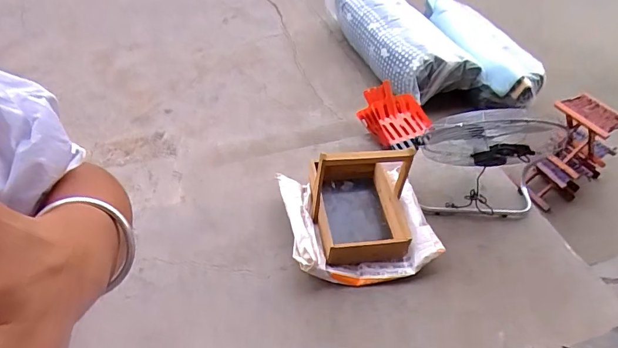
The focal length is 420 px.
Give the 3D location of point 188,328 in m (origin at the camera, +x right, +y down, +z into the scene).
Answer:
(-0.408, 0.526, 1.441)

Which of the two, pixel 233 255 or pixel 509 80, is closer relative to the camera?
pixel 233 255

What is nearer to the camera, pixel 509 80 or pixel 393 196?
pixel 393 196

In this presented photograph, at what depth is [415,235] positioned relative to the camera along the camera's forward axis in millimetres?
1577

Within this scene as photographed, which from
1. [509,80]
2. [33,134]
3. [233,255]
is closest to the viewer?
[33,134]

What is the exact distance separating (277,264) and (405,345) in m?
0.534

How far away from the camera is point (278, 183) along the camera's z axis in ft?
5.901

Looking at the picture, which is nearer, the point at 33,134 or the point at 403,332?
the point at 33,134

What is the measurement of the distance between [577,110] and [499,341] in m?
1.149

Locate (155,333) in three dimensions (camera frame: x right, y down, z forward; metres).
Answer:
(-0.513, 0.534, 1.421)

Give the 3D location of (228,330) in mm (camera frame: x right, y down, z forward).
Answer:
(-275, 532, 1443)

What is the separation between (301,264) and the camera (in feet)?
4.981

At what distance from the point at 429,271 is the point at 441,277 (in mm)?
81

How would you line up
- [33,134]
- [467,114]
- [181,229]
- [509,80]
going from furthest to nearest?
[509,80] → [181,229] → [467,114] → [33,134]

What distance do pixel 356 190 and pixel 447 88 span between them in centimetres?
103.7

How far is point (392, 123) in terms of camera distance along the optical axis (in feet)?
7.479

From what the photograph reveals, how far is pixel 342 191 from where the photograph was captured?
1878 millimetres

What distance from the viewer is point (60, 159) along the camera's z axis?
33.7 centimetres

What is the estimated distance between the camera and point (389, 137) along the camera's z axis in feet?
7.609

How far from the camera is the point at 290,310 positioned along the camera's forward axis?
1507 mm

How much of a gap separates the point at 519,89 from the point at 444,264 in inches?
45.85

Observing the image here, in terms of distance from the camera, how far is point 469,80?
2.442m

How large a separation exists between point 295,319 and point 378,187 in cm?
63.9
